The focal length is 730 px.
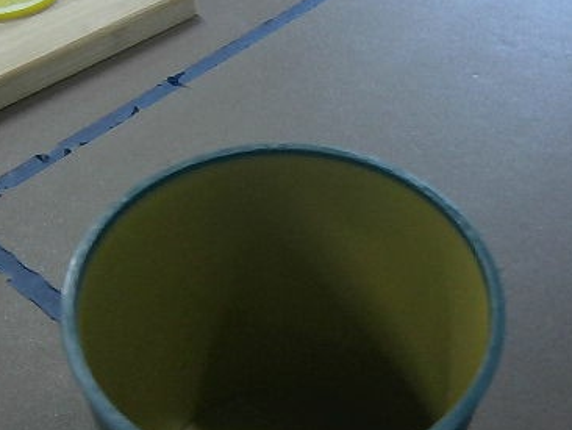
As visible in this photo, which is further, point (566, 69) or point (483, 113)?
point (566, 69)

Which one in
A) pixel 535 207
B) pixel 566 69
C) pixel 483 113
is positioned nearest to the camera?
pixel 535 207

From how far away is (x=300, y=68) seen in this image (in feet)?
1.212

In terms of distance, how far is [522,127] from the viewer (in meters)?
0.333

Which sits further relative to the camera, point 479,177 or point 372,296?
point 479,177

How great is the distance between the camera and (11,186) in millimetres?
300

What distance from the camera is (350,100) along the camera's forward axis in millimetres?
348

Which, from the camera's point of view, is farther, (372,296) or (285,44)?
(285,44)

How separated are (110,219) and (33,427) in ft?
0.329

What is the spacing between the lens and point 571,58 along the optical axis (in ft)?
1.241

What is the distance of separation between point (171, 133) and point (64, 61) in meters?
0.073

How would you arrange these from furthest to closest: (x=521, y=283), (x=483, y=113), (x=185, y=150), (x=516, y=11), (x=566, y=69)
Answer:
(x=516, y=11)
(x=566, y=69)
(x=483, y=113)
(x=185, y=150)
(x=521, y=283)

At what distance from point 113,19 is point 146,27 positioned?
1.9 centimetres

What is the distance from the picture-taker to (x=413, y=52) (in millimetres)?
381

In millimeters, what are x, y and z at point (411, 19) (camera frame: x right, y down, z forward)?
(71, -111, 408)

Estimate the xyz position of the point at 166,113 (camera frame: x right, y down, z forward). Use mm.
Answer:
(-56, -48, 339)

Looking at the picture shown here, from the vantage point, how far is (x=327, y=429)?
0.215m

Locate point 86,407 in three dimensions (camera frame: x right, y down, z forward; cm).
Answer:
(-6.1, 5.9, 22.6)

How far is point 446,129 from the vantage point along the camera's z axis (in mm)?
333

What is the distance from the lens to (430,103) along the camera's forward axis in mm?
346

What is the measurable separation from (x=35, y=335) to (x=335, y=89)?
184 millimetres

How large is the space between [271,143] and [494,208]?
0.100 m

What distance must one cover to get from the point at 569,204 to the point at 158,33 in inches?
9.02
